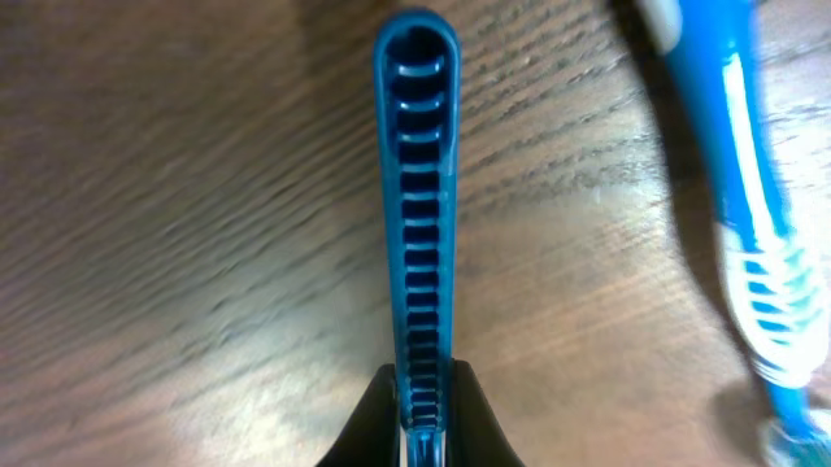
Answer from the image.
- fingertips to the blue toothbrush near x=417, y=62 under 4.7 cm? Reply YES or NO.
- NO
